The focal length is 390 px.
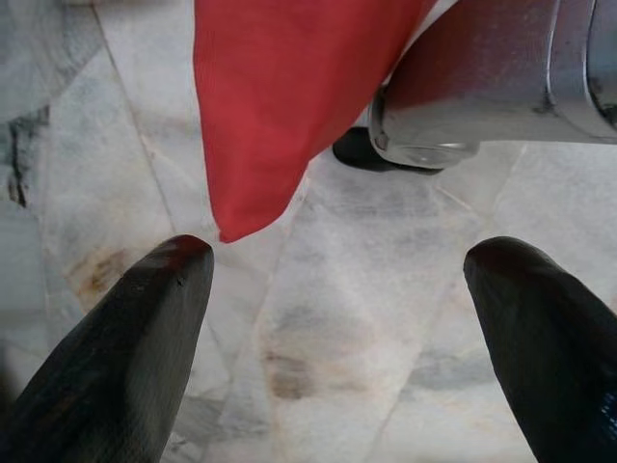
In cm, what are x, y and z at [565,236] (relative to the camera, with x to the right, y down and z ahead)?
(41.4, 1.0, 62.6)

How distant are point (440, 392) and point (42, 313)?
80.0 cm

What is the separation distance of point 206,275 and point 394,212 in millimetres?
580

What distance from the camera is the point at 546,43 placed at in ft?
0.462

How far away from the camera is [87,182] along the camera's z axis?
0.726m

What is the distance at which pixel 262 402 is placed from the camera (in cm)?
76.0

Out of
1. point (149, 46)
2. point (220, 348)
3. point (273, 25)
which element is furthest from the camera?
point (220, 348)

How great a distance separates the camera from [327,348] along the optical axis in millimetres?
721

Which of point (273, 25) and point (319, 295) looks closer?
point (273, 25)

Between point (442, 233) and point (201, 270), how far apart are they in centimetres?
61.0

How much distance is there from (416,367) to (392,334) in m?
0.077

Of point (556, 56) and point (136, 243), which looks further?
point (136, 243)

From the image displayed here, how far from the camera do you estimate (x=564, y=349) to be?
6.6 cm

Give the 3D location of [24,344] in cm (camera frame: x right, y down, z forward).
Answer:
(-60.0, 24.1, 82.3)

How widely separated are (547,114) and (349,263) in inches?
21.23

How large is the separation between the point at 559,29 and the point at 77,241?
822mm

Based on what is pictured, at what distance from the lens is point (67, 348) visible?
0.196 ft

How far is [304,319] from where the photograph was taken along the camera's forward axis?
715mm

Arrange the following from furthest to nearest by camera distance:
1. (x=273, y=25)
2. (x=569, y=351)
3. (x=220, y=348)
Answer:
(x=220, y=348)
(x=273, y=25)
(x=569, y=351)

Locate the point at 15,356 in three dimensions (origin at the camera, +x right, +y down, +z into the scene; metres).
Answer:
(-0.624, 0.268, 0.832)

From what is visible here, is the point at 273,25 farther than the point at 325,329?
No

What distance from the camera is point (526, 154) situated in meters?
0.606

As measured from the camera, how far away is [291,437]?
767 millimetres
